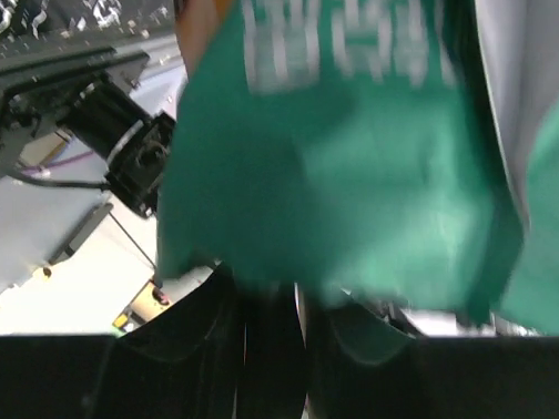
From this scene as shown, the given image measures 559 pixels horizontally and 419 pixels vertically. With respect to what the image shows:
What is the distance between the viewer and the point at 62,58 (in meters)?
0.338

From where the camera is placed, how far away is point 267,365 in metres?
0.110

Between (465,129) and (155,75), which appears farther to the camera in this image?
(155,75)

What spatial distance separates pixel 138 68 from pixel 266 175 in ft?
1.416

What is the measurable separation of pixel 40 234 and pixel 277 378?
2.089ft

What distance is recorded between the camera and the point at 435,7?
93 mm

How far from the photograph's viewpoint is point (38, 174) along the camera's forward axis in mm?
460

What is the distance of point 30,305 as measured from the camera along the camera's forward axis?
0.832m

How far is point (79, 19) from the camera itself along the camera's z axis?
31.6cm

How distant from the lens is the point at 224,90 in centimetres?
9.8

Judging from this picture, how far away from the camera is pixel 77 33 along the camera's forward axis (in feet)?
1.078

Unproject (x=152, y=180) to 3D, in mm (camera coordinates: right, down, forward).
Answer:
(-109, -25, 372)

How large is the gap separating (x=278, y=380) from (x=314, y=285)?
3.2 centimetres

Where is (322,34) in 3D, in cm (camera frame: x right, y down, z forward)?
(0.9, -3.8, 9.3)

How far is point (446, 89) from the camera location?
0.303 ft

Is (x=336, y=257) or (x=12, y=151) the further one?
(x=12, y=151)

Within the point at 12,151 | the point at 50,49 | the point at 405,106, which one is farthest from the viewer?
the point at 12,151

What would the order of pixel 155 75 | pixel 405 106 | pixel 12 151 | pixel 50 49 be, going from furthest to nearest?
pixel 155 75, pixel 12 151, pixel 50 49, pixel 405 106

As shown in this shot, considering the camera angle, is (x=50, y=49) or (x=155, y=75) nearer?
(x=50, y=49)

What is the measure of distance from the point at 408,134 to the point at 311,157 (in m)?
0.021

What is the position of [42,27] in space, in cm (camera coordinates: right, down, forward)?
(-15.8, -12.2, 28.5)

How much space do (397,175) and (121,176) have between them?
12.88 inches

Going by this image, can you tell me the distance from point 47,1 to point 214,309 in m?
0.269
